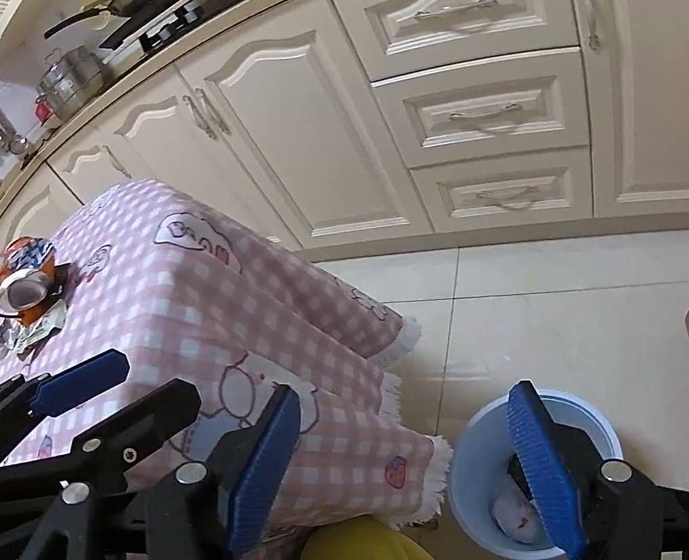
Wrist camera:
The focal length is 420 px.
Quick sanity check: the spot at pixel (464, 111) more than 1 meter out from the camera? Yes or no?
no
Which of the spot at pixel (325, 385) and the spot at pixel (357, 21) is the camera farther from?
the spot at pixel (357, 21)
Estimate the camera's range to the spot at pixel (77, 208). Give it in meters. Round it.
1.33 meters
